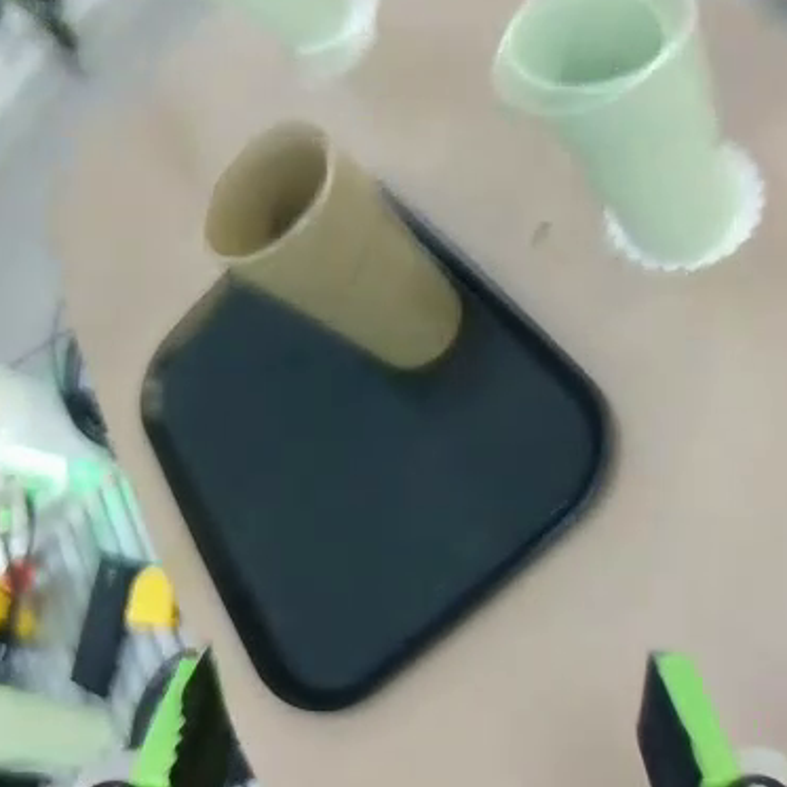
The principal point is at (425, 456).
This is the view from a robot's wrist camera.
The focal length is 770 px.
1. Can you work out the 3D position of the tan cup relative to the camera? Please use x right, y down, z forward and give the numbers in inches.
(-1.5, -3.9, 14.4)
